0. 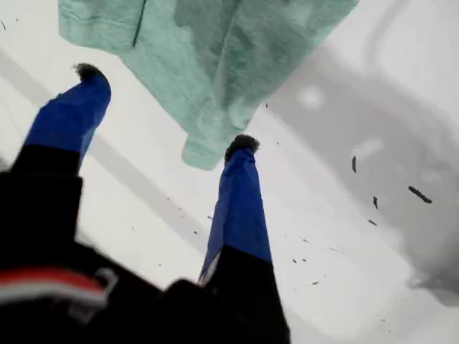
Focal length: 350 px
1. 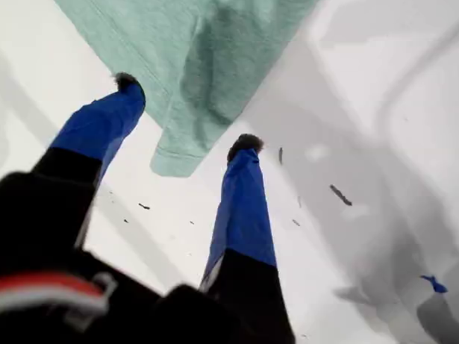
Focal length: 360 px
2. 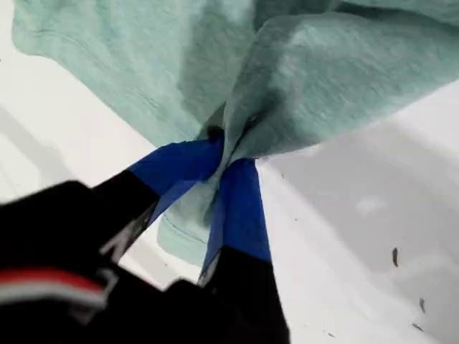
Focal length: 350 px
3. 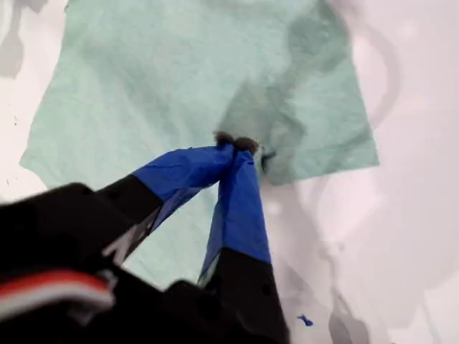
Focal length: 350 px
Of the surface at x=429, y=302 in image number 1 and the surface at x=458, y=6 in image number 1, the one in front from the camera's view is the surface at x=458, y=6 in image number 1.
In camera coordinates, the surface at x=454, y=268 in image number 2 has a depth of 0.159 m.
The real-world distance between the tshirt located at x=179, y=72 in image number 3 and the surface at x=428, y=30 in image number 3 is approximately 0.196 m.
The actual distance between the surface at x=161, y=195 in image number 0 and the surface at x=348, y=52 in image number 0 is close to 0.178 m.
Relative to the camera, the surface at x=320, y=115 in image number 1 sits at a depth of 0.180 m.
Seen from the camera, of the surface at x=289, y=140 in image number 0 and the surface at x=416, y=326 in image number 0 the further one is the surface at x=416, y=326 in image number 0.
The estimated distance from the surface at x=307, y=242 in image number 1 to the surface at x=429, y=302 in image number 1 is 0.076 m.
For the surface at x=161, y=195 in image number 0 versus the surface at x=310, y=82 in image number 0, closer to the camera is the surface at x=310, y=82 in image number 0.
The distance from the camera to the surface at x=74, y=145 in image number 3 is 0.387 m.
